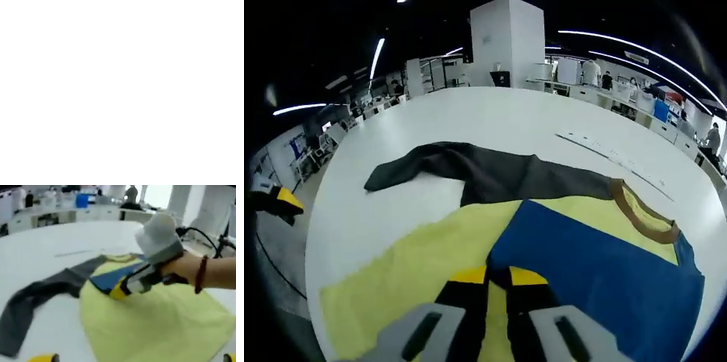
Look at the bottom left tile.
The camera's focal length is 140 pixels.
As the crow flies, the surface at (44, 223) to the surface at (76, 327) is 4824 mm.
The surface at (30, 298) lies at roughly 283 mm from the camera.
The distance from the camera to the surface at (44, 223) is 4022 mm.
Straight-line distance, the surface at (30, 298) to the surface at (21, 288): 68 mm.
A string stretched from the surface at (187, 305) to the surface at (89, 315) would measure 232 mm.
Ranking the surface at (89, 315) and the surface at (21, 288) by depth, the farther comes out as the surface at (21, 288).
